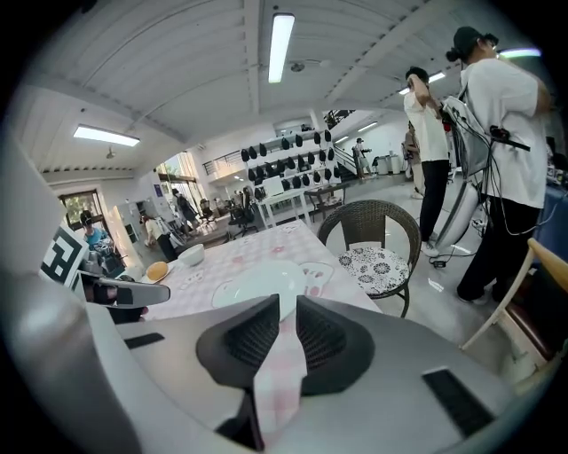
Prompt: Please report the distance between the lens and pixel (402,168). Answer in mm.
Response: 4056 mm

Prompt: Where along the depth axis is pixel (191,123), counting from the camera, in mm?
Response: 2123 mm

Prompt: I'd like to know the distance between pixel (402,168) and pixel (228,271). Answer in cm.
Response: 653.2 cm

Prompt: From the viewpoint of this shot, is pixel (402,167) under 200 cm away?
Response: no

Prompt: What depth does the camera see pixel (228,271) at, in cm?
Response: 31.5 cm

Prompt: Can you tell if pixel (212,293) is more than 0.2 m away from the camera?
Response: yes

